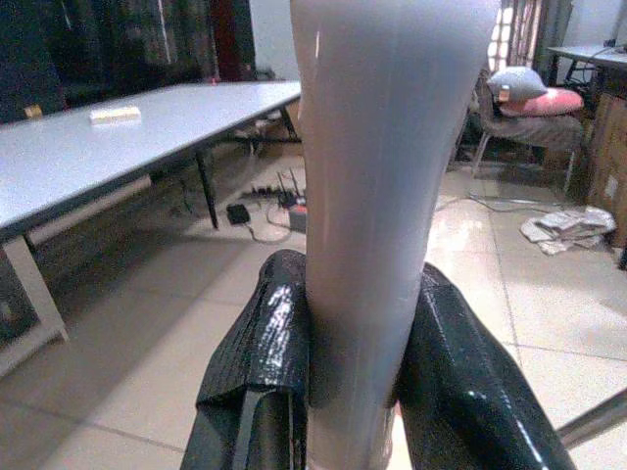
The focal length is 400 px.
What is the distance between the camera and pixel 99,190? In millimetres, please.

About 553 millimetres.

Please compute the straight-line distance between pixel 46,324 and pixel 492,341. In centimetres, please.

About 136.6 centimetres.

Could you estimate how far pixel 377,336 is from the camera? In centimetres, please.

About 6.8 centimetres.

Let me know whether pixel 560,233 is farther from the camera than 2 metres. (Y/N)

N.

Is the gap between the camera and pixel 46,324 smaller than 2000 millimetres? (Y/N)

Y.

